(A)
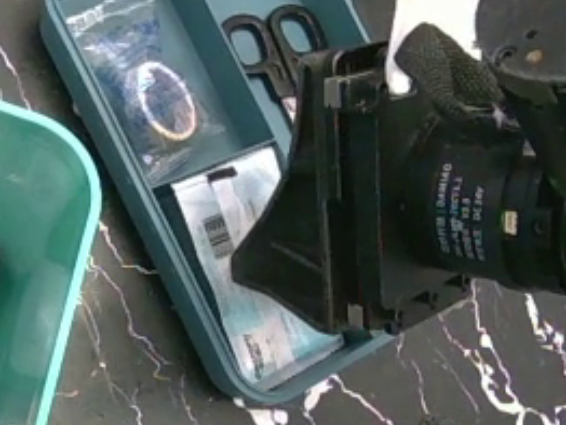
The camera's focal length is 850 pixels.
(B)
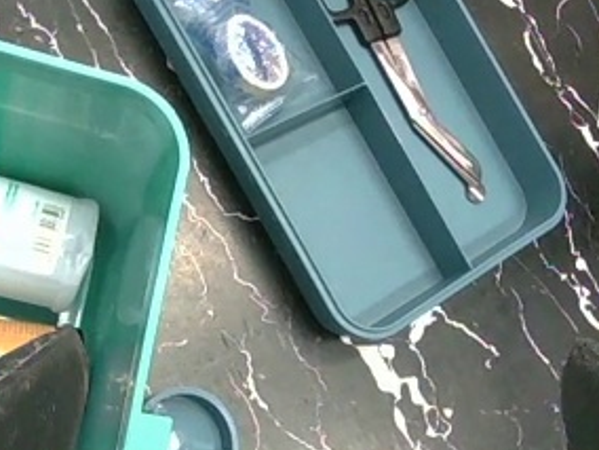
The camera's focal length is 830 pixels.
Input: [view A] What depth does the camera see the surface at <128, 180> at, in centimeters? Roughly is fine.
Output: About 36 cm.
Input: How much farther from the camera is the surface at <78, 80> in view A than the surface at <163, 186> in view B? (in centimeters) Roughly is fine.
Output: 11 cm.
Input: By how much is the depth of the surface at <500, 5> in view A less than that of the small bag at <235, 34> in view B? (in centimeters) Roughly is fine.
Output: 18 cm.
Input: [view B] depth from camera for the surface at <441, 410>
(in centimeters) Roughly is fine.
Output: About 40 cm.
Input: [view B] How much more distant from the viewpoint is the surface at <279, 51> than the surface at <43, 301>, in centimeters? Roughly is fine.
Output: About 8 cm.
